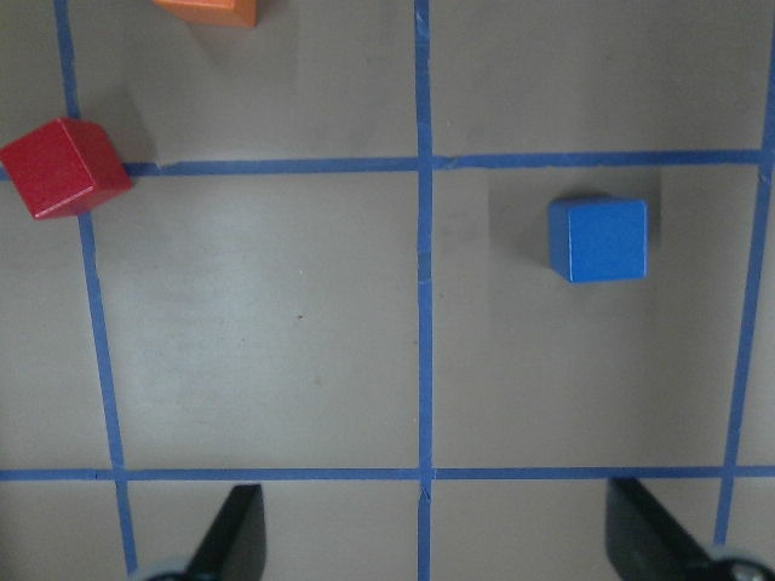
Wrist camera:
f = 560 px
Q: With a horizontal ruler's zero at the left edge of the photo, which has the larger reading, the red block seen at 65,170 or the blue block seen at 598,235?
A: the blue block
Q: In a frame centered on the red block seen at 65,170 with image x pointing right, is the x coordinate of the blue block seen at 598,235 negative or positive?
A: positive
